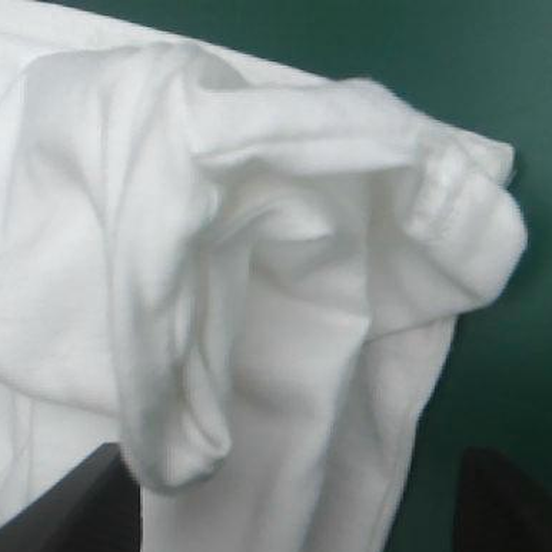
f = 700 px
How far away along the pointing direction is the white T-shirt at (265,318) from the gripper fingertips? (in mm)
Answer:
~31 millimeters
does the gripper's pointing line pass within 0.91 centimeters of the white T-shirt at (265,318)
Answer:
no
